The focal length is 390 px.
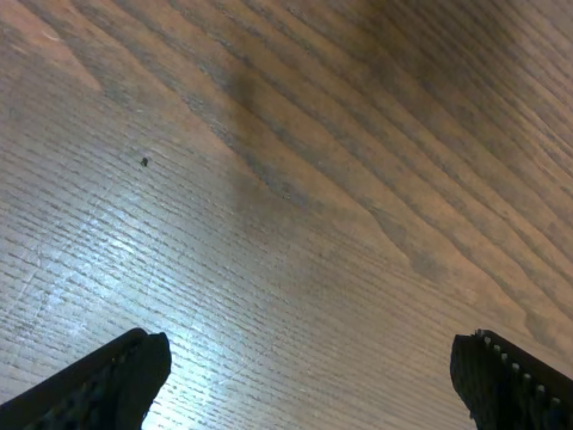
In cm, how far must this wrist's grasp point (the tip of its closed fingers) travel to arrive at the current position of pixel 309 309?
10.0

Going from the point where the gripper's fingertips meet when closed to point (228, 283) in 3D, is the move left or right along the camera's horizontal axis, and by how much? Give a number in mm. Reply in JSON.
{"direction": "left", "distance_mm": 33}

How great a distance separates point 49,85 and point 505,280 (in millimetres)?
236

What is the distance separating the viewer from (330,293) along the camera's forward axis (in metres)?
0.19

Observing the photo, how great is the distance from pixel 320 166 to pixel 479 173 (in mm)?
82

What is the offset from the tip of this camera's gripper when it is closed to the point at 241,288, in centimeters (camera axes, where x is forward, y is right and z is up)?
(9.3, -2.7, -0.1)

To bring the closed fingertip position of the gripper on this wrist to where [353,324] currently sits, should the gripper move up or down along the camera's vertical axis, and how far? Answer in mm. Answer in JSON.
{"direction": "down", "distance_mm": 23}

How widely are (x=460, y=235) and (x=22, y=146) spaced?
20.4cm

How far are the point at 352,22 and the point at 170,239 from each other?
0.13m

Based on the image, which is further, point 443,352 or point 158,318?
point 443,352

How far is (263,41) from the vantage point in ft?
0.55

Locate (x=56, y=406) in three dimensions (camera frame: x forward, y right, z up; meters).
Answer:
(0.066, -0.038, -0.032)

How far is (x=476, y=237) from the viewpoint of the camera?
19.6 cm

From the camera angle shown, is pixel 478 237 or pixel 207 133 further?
pixel 478 237

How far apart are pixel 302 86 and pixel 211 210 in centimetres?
6.9

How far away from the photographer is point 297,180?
0.591ft

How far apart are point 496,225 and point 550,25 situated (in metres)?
0.10

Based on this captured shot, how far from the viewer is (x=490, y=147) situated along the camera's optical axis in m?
0.19

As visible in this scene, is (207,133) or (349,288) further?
(349,288)

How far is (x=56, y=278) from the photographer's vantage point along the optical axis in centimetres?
17.7

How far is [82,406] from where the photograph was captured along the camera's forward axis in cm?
7.3

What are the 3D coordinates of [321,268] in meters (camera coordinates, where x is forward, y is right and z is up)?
(0.190, 0.018, -0.026)

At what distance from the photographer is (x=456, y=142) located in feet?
0.61

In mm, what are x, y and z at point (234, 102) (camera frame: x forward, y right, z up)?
(170, -22, 49)

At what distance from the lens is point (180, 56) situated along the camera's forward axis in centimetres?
16.4
